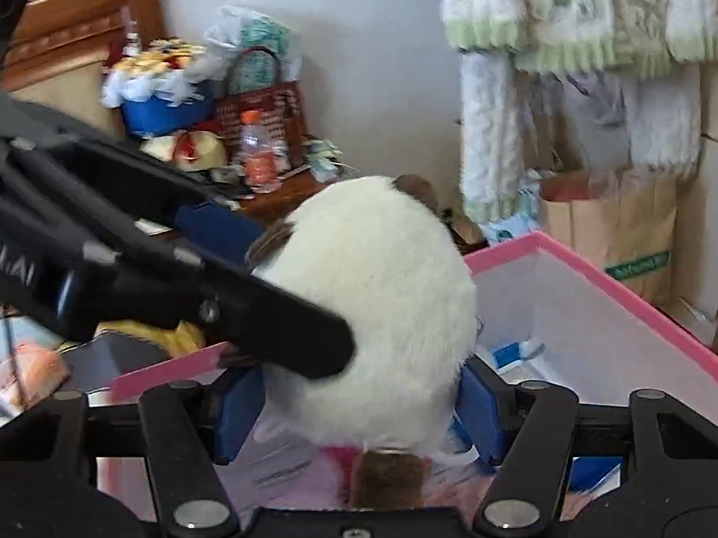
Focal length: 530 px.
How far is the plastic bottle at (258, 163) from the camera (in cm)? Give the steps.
Real size ≈ 17.6 cm
Edges: (249, 110), (263, 193)
Size in the image = √((263 − 249)² + (193 − 110)²) = 84 px
Depth = focal length × real size ÷ size in the image = 530 × 17.6 ÷ 84 = 111.0 cm
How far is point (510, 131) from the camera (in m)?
0.91
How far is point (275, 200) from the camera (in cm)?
105.3
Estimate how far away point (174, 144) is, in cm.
109.2
